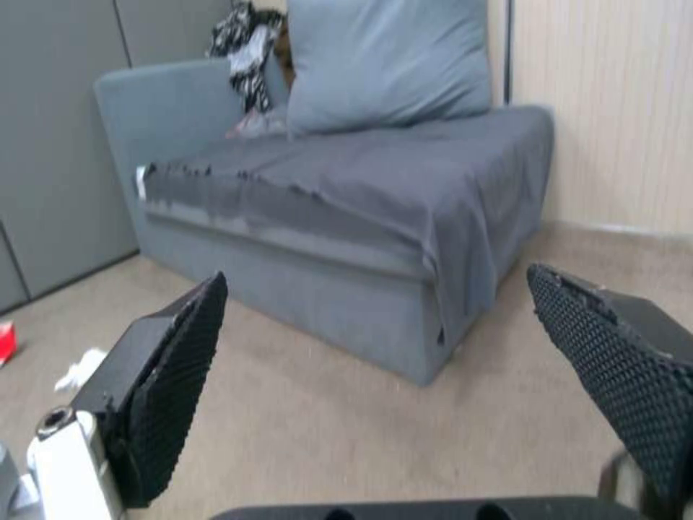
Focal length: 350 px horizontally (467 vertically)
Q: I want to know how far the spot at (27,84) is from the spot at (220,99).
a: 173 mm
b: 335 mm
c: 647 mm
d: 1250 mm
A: c: 647 mm
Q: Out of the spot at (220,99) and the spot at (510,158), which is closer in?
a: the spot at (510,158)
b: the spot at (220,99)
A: a: the spot at (510,158)
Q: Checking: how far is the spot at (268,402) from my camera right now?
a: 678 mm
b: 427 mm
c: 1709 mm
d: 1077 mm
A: a: 678 mm
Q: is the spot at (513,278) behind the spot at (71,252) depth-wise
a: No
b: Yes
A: a: No
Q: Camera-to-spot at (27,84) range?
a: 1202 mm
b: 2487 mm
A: a: 1202 mm
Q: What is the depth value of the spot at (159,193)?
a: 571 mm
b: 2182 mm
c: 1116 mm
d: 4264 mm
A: c: 1116 mm
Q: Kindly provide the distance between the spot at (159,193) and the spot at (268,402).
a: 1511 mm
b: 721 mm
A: b: 721 mm
